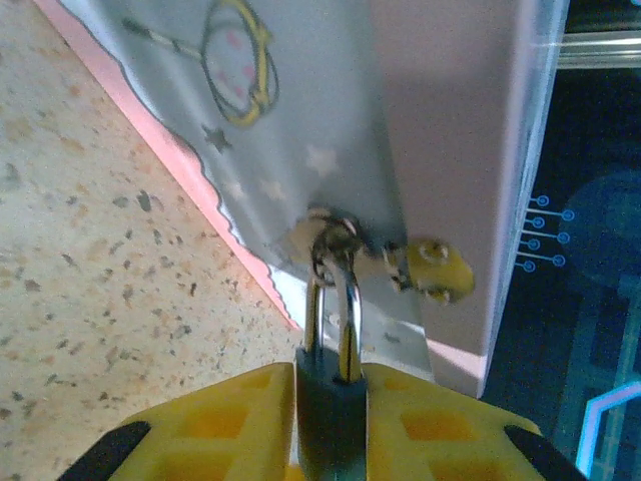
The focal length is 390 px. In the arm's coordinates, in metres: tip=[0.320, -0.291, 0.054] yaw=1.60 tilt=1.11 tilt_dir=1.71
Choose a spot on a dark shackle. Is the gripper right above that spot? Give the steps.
Dark shackle: at (330, 406)
Spot straight below the gripper: (193, 334)
Offset right in the picture ≈ -0.014 m (measured parallel to the ground, though from here the point appears right of the landing spot)
Offset up in the picture ≈ 0.008 m (measured parallel to the ground, though from here the point appears below the landing spot)
Picture right, in the arm's axes = (cos(yaw), sin(yaw)) = (cos(1.60), sin(1.60)) = (-0.029, 1.000)
Picture up, in the arm's axes = (-sin(yaw), cos(yaw)) = (-1.000, -0.029)
Move = offset right × picture right + offset up × picture up = -0.014 × (-0.029, 1.000) + 0.008 × (-1.000, -0.029) = (-0.008, -0.014) m
Target = tip + move = (0.320, -0.291) + (-0.008, -0.014) = (0.312, -0.305) m
Length of the move = √((-0.008)² + (-0.014)²) = 0.016 m
Lined up (within 0.02 m)? 0.016 < 0.02, so yes
